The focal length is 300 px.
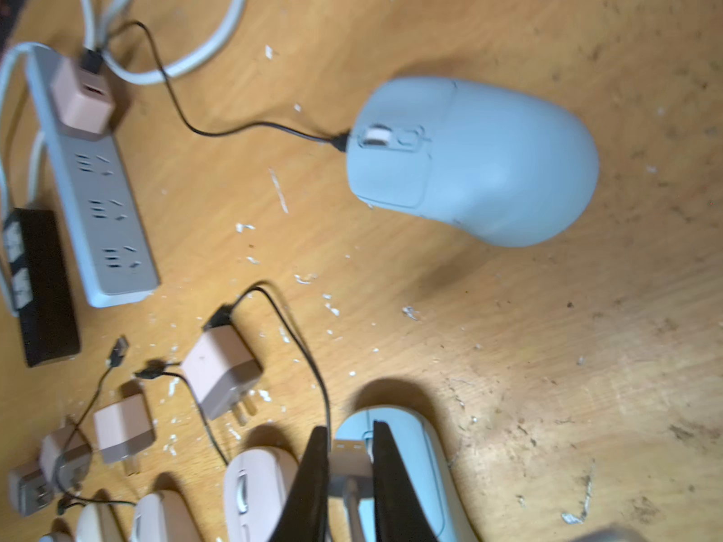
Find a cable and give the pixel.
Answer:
(349, 469)

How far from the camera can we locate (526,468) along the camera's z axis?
151 mm

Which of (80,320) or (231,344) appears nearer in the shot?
(231,344)

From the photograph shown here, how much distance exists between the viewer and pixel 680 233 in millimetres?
127

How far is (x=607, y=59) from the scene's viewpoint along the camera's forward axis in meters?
0.133

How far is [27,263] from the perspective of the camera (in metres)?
0.292

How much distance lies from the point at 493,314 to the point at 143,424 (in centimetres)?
29.8

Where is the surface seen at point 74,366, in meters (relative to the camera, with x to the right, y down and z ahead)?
(-0.322, 0.099, 0.318)

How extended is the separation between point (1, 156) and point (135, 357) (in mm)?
372

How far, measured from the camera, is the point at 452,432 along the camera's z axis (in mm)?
163

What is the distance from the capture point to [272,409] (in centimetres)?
21.0

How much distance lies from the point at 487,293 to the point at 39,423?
0.539 metres

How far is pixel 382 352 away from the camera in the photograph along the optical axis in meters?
0.176

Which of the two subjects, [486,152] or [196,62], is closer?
[486,152]

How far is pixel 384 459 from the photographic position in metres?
0.069

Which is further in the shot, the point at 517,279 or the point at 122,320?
the point at 122,320

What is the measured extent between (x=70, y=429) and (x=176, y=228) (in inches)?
10.57

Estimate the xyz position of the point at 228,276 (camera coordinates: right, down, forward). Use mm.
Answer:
(-100, 4, 221)
